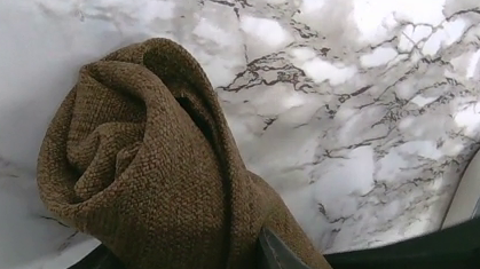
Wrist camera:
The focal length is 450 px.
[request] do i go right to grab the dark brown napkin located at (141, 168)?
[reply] no
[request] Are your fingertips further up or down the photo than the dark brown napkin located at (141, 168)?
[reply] down
